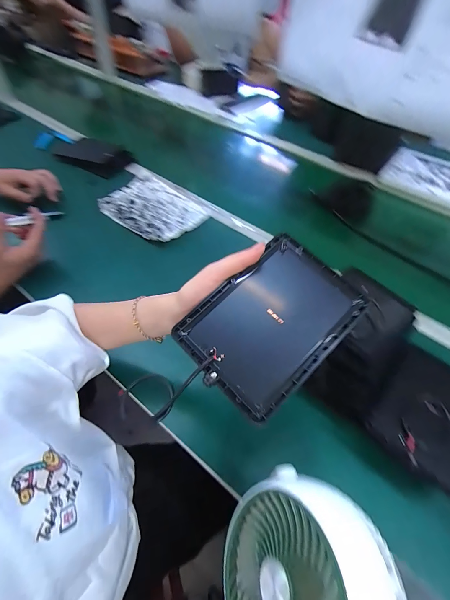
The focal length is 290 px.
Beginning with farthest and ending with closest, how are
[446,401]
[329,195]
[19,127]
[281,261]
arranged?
1. [19,127]
2. [329,195]
3. [446,401]
4. [281,261]

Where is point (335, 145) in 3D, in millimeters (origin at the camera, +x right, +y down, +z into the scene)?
(414, -579, 1094)

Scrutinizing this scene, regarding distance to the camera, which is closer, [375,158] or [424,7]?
[424,7]

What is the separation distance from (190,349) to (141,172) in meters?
0.672

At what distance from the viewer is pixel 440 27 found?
0.321 m

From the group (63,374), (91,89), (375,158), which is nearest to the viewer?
(63,374)

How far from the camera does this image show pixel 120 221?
2.183 ft

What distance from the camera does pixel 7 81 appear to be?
157.9 cm

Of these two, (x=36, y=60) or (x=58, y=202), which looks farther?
(x=36, y=60)

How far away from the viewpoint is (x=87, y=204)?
69.3cm

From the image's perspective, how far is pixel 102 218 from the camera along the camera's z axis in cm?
66.6

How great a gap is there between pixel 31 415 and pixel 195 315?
0.158 meters

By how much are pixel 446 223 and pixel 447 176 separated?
0.143m

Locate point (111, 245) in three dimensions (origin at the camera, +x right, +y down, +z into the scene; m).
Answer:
(-0.240, -0.115, 0.615)

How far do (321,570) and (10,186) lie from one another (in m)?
0.838

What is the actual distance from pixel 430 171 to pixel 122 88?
1318mm

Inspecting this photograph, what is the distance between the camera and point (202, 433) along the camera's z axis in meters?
0.438

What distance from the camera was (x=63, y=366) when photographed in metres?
0.274

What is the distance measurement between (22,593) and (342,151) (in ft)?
4.331

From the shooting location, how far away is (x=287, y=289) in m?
0.319

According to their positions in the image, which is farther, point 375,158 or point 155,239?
point 375,158

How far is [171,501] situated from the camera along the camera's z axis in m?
0.502

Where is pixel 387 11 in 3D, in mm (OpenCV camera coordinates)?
(196, -348, 352)
